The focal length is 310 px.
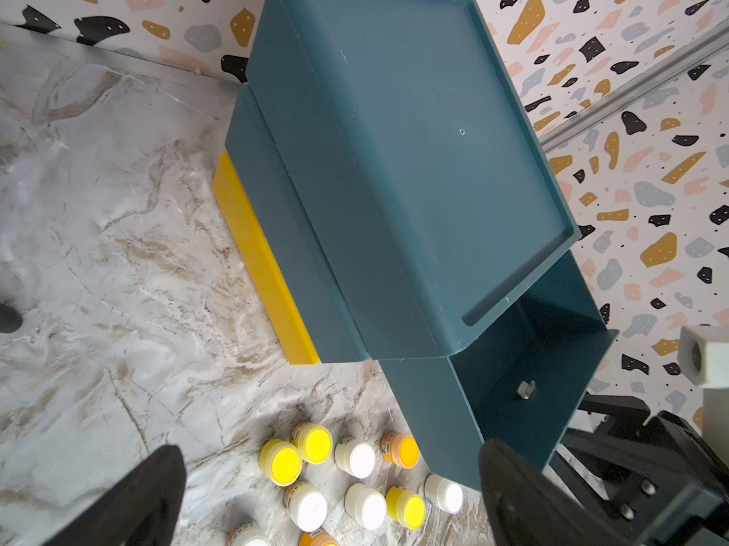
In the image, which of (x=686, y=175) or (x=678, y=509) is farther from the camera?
(x=686, y=175)

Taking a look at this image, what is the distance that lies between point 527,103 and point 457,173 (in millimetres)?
527

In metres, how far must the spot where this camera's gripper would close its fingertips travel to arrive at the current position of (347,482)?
0.295

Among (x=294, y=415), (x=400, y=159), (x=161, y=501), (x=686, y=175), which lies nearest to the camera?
(x=161, y=501)

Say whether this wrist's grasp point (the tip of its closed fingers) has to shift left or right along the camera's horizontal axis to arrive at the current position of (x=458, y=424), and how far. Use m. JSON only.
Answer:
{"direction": "right", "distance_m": 0.062}

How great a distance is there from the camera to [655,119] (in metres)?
0.620

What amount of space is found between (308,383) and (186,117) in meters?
0.314

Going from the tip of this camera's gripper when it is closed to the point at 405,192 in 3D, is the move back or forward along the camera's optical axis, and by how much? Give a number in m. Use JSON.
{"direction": "forward", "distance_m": 0.070}

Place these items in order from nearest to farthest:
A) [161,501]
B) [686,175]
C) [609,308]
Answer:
1. [161,501]
2. [686,175]
3. [609,308]

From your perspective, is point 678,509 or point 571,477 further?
point 571,477

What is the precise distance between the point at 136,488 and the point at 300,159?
16.8 cm

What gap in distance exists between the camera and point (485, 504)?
9.4 cm

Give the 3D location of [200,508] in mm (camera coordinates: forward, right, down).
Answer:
(251, -148, 198)

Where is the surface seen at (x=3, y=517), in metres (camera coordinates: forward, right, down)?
(0.182, -0.258, 0.163)

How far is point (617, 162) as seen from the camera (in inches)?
26.00

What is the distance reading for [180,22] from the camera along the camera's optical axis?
31.5 centimetres

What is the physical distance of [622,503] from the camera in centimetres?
20.1

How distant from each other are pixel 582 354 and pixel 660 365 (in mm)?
532

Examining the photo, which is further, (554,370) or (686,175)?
(686,175)

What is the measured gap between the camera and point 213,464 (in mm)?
265

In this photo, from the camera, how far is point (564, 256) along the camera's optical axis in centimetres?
26.9

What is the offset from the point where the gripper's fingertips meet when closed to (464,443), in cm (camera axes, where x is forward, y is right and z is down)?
(8.4, 6.6, 3.6)

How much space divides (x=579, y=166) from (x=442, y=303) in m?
0.717

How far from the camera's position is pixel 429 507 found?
0.390 meters

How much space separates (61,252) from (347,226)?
260mm

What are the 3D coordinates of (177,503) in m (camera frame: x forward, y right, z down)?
(0.082, -0.055, 0.064)

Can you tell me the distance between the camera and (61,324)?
22.6cm
